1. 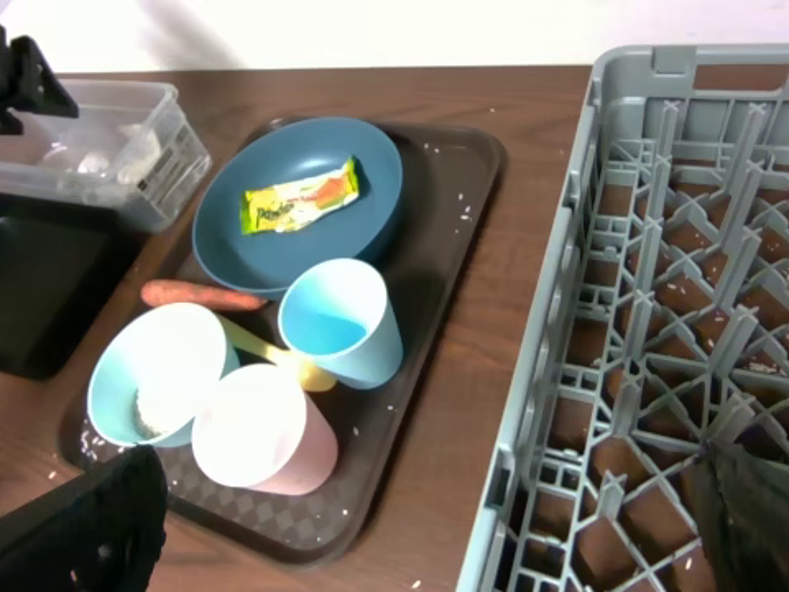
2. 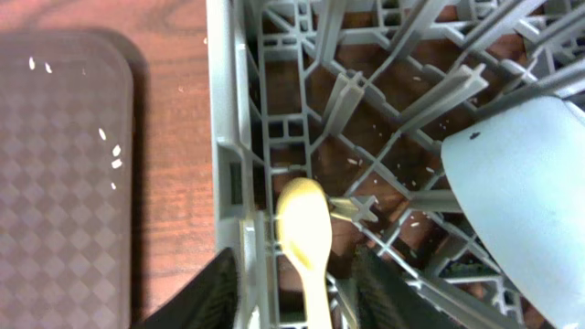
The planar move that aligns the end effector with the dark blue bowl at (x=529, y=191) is 91mm to the right and 15mm up.
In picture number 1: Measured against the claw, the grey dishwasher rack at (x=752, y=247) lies right.
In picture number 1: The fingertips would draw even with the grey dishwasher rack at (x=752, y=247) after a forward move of 225mm.
